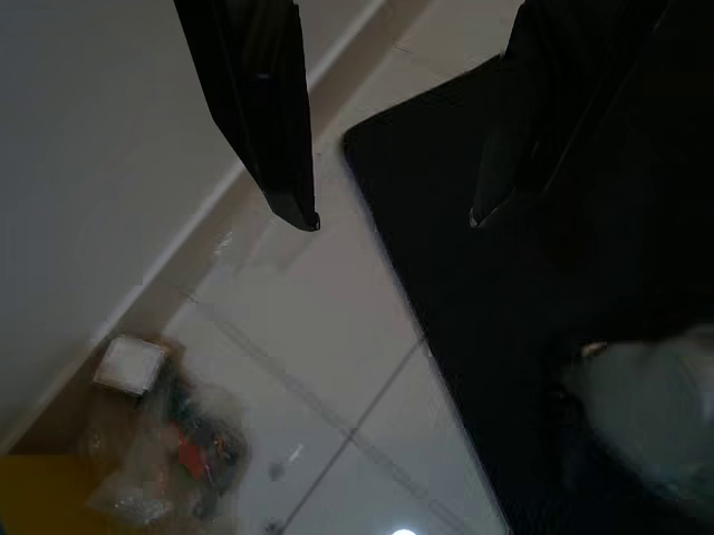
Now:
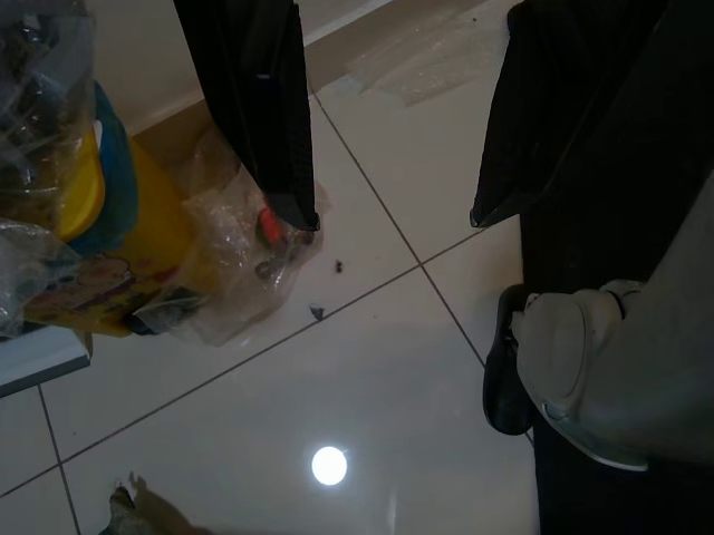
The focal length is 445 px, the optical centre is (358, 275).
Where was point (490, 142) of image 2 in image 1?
on the gripper
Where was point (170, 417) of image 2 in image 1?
out of view
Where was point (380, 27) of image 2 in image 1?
[225, 215]
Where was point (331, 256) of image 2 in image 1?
[266, 462]
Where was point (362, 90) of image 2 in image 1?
[235, 275]
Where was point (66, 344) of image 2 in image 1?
out of view
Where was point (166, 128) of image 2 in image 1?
[55, 412]
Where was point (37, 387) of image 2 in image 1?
out of view
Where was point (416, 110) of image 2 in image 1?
[293, 274]
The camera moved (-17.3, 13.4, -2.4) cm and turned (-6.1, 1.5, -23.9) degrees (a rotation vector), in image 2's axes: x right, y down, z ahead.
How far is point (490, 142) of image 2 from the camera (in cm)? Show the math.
Same point in image 1: it moves with the camera, so can't triangulate
Depth ≈ 10.1 cm
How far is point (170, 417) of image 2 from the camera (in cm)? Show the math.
Same point in image 1: out of view, so can't triangulate
Depth ≈ 56.4 cm
